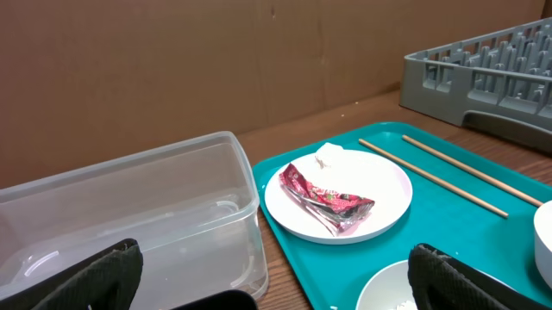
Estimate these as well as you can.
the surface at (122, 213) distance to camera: 15.1 in.
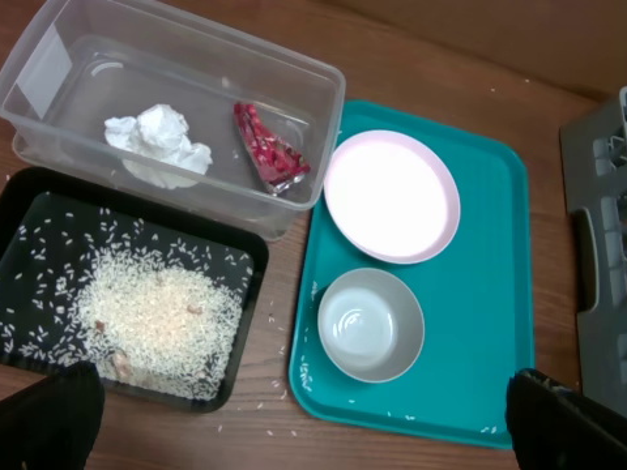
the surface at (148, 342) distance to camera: 16.8 in.
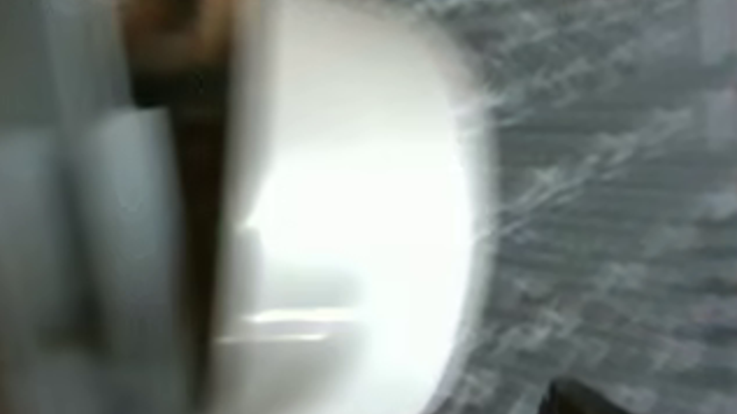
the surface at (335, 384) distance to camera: 6.2 in.
